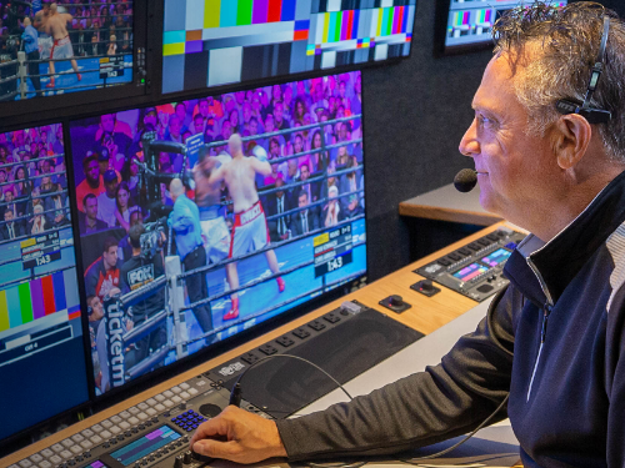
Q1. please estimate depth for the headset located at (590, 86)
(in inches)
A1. That's 61.1 in.

